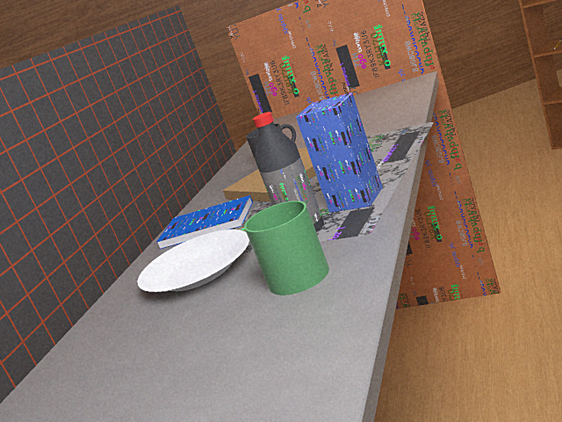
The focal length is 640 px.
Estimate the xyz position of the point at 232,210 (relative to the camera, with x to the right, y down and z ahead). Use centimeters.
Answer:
(-9.4, -0.1, 123.5)

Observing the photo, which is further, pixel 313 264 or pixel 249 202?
pixel 249 202

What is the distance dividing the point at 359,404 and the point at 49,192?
2.798 ft

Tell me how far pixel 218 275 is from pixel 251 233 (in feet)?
0.578

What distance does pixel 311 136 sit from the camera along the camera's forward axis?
1.039 m

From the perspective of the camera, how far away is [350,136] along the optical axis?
3.357 ft

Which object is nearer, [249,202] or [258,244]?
[258,244]

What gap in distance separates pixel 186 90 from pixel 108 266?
68.9cm

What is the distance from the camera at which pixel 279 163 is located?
0.988m

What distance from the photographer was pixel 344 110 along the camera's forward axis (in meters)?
1.017

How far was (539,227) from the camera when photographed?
7.618 feet

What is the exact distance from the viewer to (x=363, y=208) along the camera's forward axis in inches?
41.56

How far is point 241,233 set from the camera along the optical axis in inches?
42.45

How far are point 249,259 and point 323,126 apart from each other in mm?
243

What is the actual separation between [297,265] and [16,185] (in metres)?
0.610

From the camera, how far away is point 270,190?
1014 millimetres

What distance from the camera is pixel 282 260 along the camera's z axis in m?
0.849

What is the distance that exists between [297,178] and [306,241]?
176mm

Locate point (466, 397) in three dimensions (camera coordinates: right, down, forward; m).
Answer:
(0.475, 0.477, 1.653)

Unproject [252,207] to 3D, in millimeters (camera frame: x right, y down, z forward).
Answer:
(-56, -8, 1267)

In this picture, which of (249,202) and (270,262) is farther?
(249,202)
